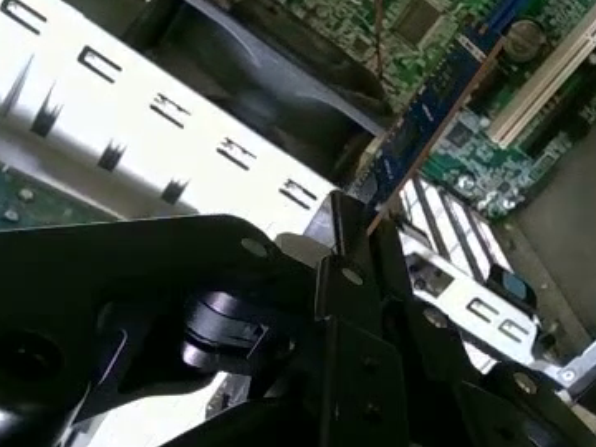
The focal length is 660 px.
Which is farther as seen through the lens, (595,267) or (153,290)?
(595,267)

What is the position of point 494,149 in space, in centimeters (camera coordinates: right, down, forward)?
(10.9, -4.0, 36.0)

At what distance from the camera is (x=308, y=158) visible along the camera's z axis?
215 millimetres

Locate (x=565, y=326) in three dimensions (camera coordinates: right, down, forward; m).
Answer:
(0.120, 0.046, 0.285)

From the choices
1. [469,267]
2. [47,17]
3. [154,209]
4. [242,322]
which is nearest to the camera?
[242,322]

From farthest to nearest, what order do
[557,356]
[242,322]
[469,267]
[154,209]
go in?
[154,209] → [469,267] → [557,356] → [242,322]

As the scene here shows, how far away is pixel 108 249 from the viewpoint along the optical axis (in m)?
0.09

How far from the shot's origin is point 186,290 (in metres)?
0.10

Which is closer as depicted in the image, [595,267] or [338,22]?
[595,267]

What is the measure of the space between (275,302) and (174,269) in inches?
0.73

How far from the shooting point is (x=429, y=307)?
125 mm

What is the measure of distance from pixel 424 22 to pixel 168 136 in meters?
0.19

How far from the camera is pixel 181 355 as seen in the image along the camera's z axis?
0.340 ft

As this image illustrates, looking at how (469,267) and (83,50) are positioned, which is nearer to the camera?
(83,50)

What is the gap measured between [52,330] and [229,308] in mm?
33

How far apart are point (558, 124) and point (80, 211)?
0.27m

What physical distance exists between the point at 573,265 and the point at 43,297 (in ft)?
0.92

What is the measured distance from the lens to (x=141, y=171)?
1.248ft

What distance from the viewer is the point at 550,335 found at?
27.6 centimetres

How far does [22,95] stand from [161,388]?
12.04 inches

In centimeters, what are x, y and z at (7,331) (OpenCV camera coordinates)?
(-3.2, 1.2, 7.3)

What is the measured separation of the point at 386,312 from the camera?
12.3cm

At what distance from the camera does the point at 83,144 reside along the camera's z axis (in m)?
0.37
